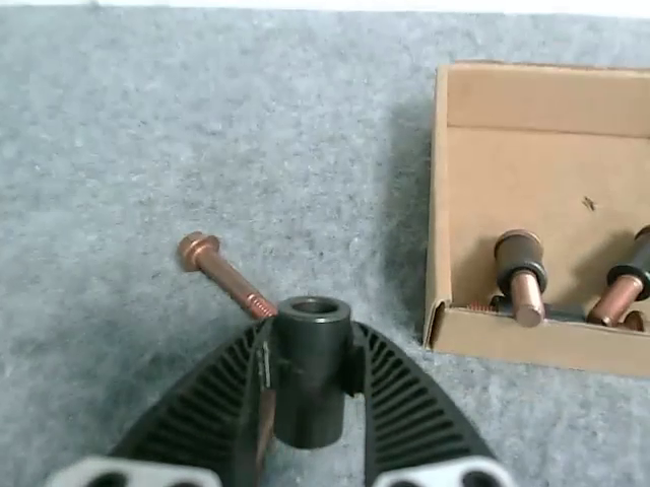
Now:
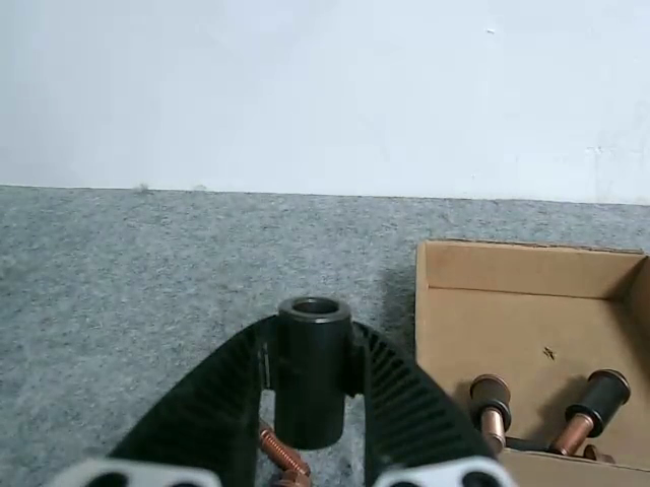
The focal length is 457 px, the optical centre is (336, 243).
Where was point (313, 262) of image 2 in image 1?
[306, 96]
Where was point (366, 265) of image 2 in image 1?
[371, 99]
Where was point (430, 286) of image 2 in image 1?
[449, 125]
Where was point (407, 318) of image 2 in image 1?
[421, 163]
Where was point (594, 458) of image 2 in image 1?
[642, 327]
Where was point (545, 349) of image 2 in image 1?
[585, 199]
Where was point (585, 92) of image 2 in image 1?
out of view
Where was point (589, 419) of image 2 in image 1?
[638, 281]
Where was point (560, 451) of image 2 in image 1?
[602, 320]
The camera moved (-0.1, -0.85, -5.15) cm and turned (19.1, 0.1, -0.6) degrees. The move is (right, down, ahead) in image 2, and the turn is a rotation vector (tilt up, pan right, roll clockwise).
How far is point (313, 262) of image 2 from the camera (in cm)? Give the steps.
Same point in image 1: (306, 96)
Lens distortion: small
With the camera's turn undone = (306, 96) rotated by (-19.1, -0.1, 0.6) degrees = (307, 253)
Parallax in y = 253 − 262 = -9 px, too small to triangulate
Depth ≈ 36.7 cm
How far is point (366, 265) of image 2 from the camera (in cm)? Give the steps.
Same point in image 1: (371, 99)
Lens distortion: small
With the camera's turn undone = (371, 99) rotated by (-19.1, -0.1, 0.6) degrees = (369, 256)
Parallax in y = 256 − 265 = -9 px, too small to triangulate
Depth ≈ 36.2 cm
